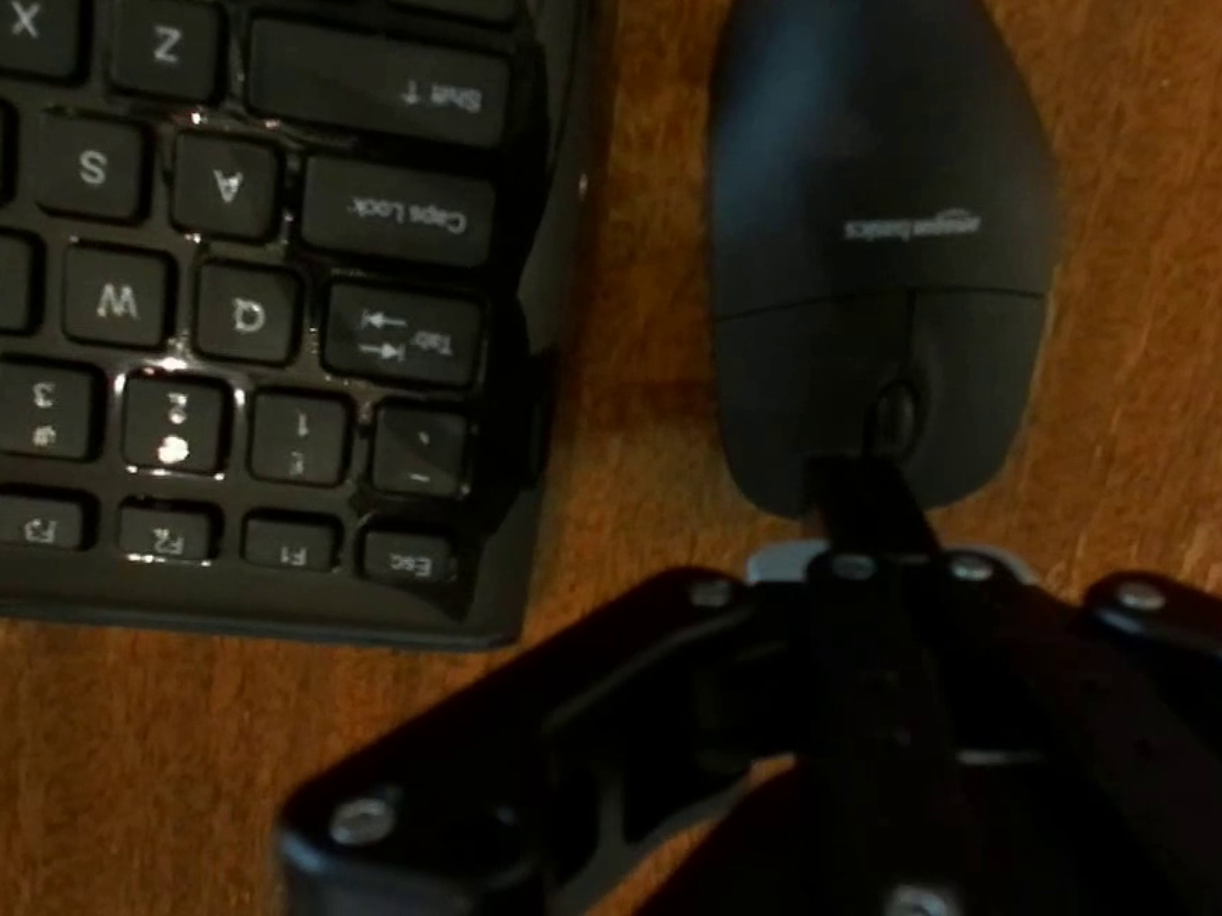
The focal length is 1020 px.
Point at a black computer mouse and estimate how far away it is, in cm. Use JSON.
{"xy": [880, 145], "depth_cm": 16.2}
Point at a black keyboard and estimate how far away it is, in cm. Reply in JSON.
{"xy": [179, 143], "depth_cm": 15.3}
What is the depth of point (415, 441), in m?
0.168
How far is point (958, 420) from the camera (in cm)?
18.3
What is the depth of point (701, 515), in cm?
20.4
